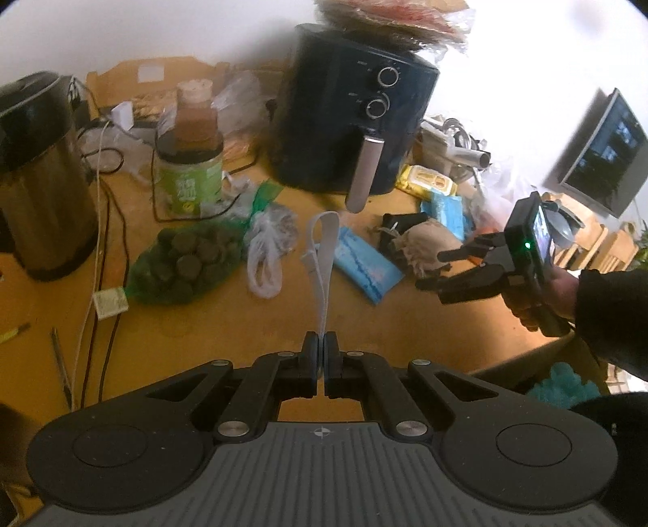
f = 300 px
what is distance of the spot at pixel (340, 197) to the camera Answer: 524 millimeters
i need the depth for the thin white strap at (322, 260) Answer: 155 millimeters
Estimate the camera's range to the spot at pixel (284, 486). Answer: 40 millimeters
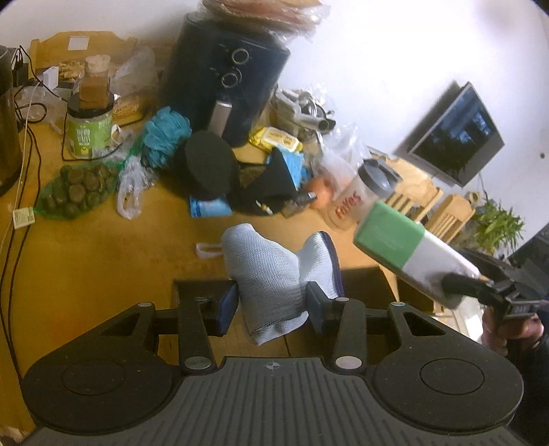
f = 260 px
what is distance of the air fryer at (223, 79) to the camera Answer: 402 millimeters
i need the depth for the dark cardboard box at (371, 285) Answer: 308 millimeters
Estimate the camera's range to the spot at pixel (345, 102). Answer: 930 millimeters
